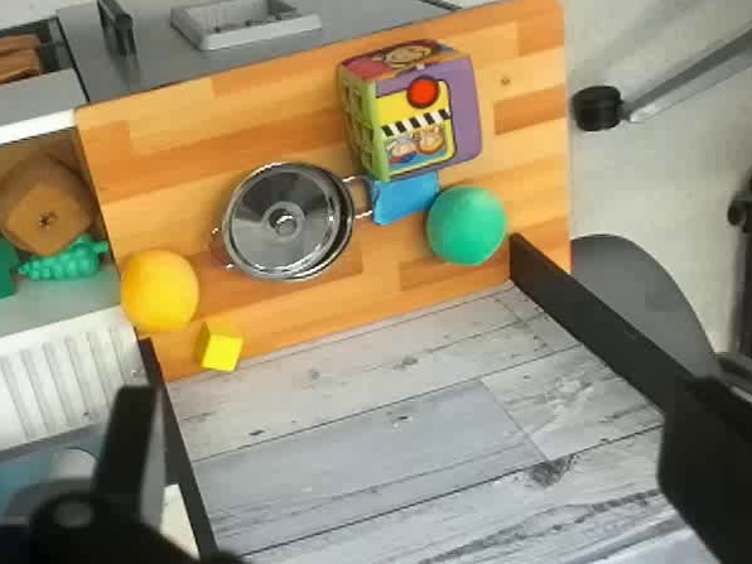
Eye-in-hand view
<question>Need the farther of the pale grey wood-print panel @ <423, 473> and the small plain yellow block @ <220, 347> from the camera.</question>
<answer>the small plain yellow block</answer>
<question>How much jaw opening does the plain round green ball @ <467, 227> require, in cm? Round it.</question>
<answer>7 centimetres</answer>
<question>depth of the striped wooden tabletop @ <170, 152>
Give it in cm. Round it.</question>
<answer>70 centimetres</answer>
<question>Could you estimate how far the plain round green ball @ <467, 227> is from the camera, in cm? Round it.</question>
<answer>74 centimetres</answer>
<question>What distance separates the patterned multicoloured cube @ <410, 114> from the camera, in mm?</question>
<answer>684 millimetres</answer>
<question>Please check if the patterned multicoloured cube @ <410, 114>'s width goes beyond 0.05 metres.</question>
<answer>yes</answer>
